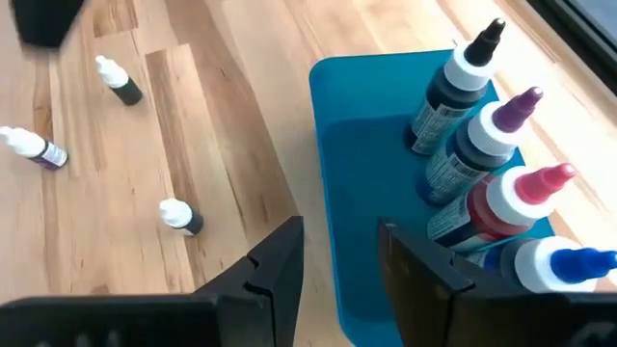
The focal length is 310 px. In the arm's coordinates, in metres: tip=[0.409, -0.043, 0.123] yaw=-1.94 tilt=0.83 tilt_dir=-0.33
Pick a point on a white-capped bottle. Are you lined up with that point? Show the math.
White-capped bottle: pixel (31, 146)
Going straight down, the gripper lands at: (336, 281)
Offset right in the image ≈ -0.223 m
Offset up in the image ≈ 0.088 m
Image right, in the arm's axes = (cos(yaw), sin(yaw)) = (cos(-1.94), sin(-1.94)) = (-0.361, -0.933)
Image up, in the arm's axes = (-sin(yaw), cos(yaw)) = (0.933, -0.361)
Move = offset right · image right + offset up · image up = -0.223 · (-0.361, -0.933) + 0.088 · (0.933, -0.361) = (0.163, 0.176) m
New position = tip + move = (0.409, -0.043) + (0.163, 0.176) = (0.572, 0.133) m
Distance to move = √(0.163² + 0.176²) = 0.240 m
Lined up (within 0.02 m)? 0.240 ≥ 0.02, so no
